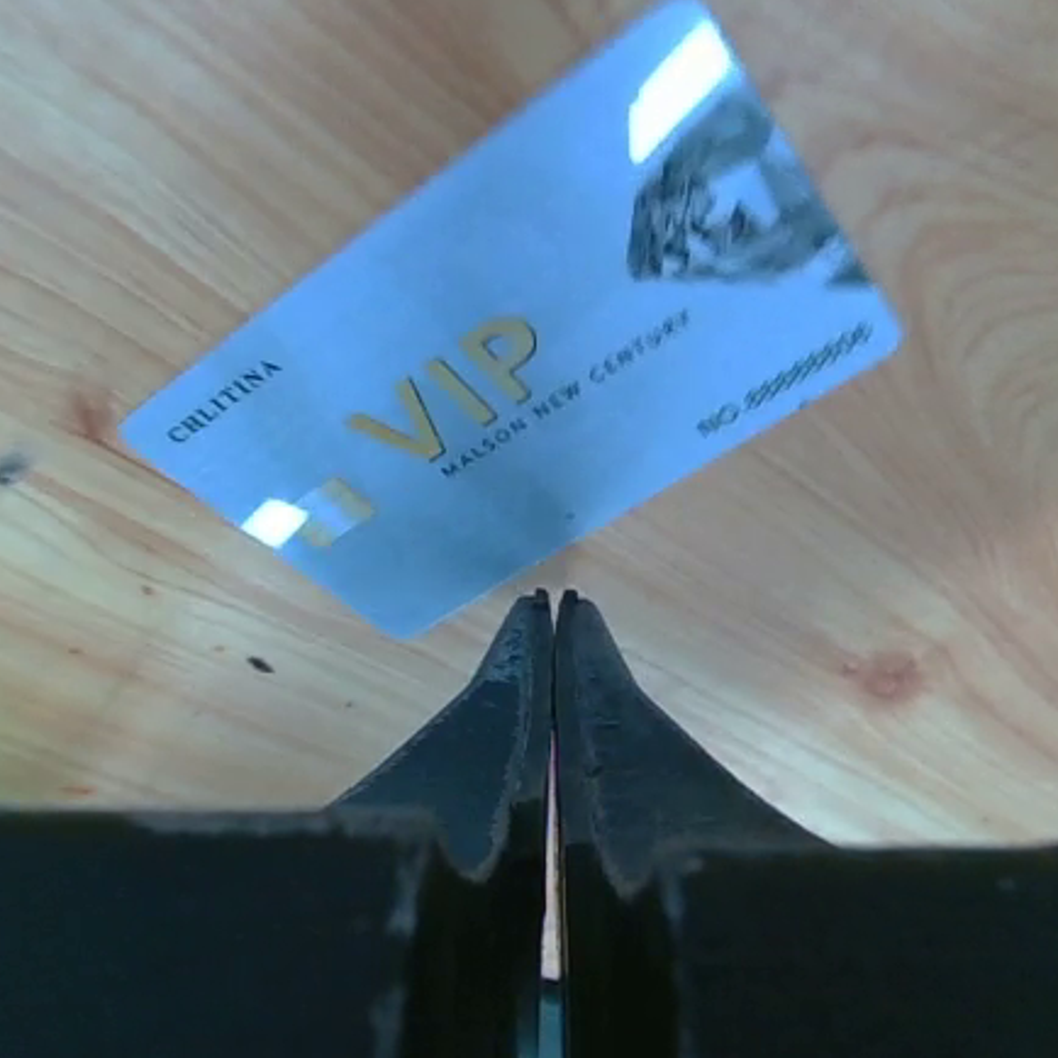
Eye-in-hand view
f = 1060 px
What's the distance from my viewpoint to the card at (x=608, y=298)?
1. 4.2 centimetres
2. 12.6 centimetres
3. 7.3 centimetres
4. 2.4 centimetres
2
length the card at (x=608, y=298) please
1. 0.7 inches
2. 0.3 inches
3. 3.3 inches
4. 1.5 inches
3
